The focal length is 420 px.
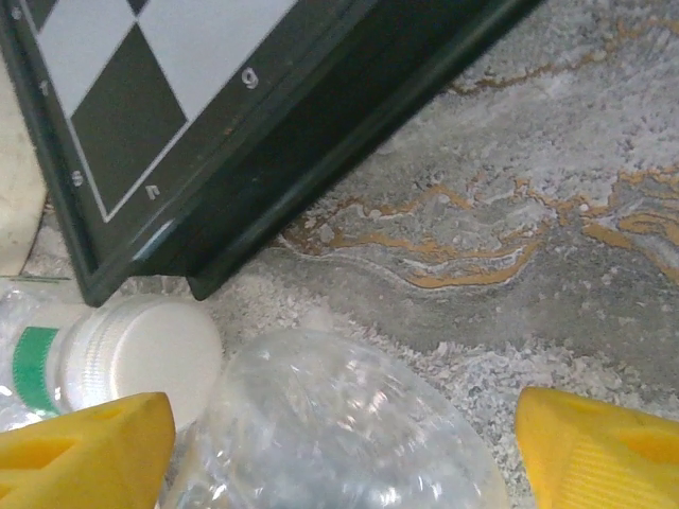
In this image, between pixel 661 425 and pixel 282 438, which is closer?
pixel 661 425

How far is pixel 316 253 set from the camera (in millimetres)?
130

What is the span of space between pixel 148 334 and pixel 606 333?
11.2 cm

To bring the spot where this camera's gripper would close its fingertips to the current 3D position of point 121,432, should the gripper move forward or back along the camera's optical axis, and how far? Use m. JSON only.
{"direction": "back", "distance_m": 0.019}

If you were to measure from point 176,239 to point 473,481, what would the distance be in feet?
0.32

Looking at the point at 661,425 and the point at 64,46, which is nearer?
the point at 661,425

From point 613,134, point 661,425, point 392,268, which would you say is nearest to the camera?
point 661,425

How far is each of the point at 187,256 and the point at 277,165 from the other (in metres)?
0.04

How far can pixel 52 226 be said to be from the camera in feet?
0.69

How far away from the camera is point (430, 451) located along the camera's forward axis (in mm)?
109

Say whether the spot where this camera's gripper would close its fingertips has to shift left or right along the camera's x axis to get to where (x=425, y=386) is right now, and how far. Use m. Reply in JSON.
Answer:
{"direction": "right", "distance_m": 0.022}

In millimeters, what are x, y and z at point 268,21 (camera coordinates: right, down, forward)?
(-16, -52, 91)

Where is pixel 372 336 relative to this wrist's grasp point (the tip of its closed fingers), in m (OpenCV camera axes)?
(0.008, -0.012, 0.026)

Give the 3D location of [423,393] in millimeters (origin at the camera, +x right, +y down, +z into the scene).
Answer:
(22, 37, 111)

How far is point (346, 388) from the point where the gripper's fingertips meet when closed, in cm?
2.9

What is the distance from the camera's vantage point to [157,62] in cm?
10.9

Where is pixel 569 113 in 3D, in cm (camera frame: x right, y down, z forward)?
(5.4, -3.3, 9.7)

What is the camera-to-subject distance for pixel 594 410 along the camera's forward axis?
0.253ft

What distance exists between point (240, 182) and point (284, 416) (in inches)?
2.96

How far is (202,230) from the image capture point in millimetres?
113

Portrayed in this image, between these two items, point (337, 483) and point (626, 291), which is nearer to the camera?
point (626, 291)

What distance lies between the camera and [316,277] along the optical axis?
0.424 ft

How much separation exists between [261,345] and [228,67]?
85 mm

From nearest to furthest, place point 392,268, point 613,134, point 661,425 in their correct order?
point 661,425
point 613,134
point 392,268

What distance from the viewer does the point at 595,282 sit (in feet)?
0.30

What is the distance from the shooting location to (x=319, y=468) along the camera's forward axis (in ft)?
0.40
